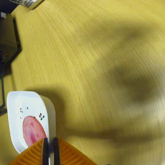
| distant one of the spot at pixel (20, 41), the spot at pixel (120, 31) | the spot at pixel (20, 41) |
| range to the spot at pixel (31, 74) | 24.7 cm |
| the spot at pixel (138, 59) distance from lens | 16.1 cm |
| camera range to the spot at pixel (31, 52) | 24.5 cm |
| the spot at pixel (90, 31) vs the spot at pixel (28, 86) nearer | the spot at pixel (90, 31) |
